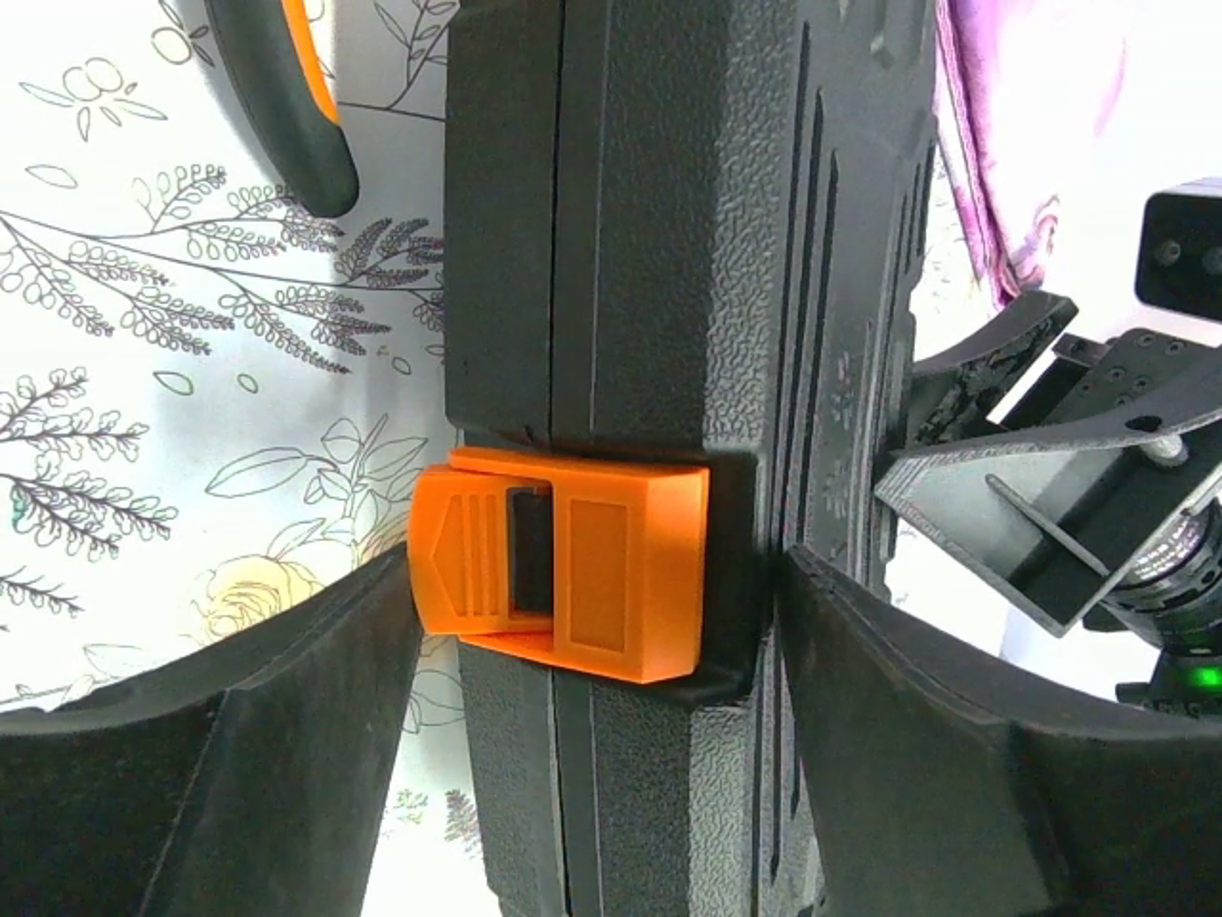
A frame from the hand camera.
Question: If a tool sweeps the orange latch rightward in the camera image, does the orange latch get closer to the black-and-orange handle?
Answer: No

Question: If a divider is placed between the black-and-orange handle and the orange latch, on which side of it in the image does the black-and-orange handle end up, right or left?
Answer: Left

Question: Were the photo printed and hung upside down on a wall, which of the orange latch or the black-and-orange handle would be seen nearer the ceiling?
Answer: The orange latch

